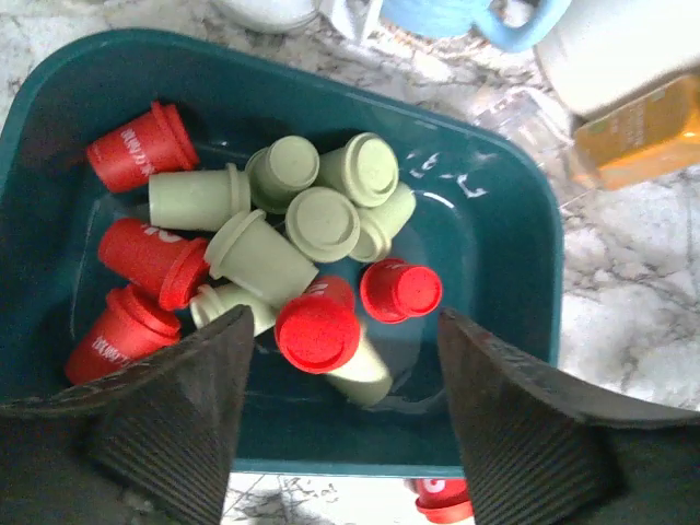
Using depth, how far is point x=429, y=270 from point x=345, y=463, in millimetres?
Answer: 97 millimetres
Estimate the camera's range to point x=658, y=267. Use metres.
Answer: 0.333 metres
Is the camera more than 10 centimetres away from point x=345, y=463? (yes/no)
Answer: yes
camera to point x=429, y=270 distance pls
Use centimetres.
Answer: 21.3 centimetres
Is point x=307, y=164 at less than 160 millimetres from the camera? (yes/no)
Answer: no
